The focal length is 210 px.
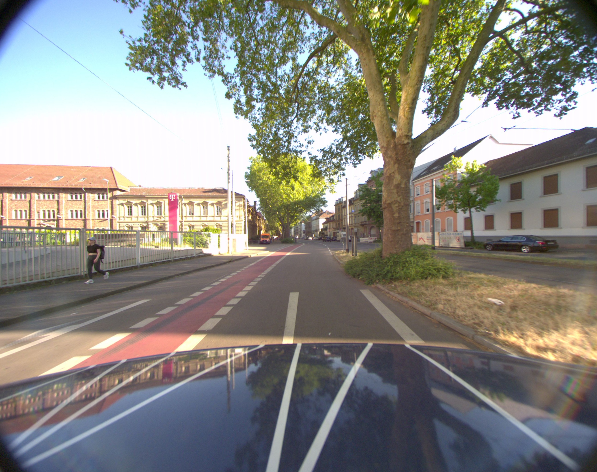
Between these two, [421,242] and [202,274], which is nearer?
[202,274]

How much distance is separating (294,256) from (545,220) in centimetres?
2484

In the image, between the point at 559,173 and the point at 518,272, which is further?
the point at 559,173

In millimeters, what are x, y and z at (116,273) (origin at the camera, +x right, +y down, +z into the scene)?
(-8303, 1611, 9528)

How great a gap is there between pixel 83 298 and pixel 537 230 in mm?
33922

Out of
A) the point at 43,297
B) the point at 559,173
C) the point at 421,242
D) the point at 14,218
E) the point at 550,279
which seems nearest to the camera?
the point at 43,297

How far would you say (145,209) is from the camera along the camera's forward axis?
4167 centimetres

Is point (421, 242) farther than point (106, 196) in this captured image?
No

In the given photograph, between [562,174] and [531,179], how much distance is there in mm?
2381

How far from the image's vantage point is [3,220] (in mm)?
38739

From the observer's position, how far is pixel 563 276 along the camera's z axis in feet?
26.4

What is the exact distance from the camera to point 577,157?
1779cm

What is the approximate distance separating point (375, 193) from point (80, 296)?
41795 millimetres

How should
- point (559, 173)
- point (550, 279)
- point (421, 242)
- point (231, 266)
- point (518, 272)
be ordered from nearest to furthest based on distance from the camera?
point (550, 279) → point (518, 272) → point (231, 266) → point (559, 173) → point (421, 242)

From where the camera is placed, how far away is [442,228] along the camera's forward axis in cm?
3311

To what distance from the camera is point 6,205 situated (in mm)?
38660

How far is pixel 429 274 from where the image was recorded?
240 inches

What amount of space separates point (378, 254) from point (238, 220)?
129 feet

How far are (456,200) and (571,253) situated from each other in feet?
38.1

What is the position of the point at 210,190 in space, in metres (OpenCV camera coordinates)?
(-19.52, -10.39, 45.80)

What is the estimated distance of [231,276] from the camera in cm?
981

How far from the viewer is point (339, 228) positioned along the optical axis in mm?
71826

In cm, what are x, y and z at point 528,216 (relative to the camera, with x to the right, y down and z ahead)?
(2387, -232, 2185)
